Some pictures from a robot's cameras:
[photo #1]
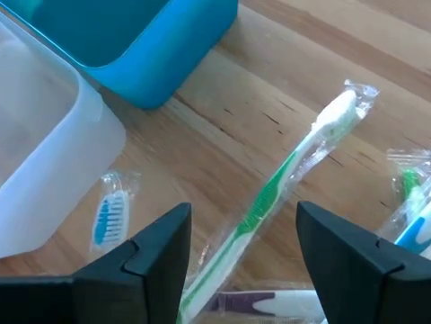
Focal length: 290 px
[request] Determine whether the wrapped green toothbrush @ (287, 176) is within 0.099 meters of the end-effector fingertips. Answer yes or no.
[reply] yes
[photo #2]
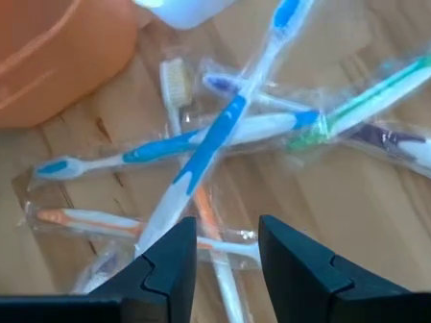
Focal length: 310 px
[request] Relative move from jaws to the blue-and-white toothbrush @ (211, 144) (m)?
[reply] left 0.006 / up 0.011 / forward 0.068
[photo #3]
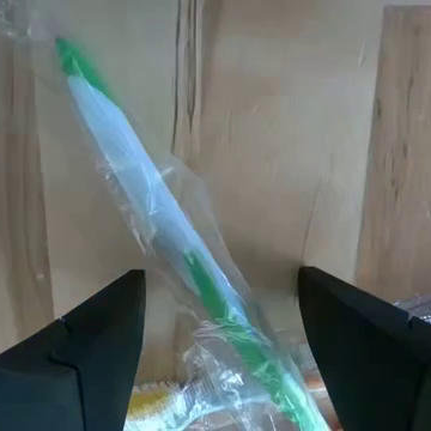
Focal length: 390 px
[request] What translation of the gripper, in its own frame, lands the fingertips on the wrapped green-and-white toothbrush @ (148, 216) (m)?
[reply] left 0.022 / up 0.018 / forward 0.004
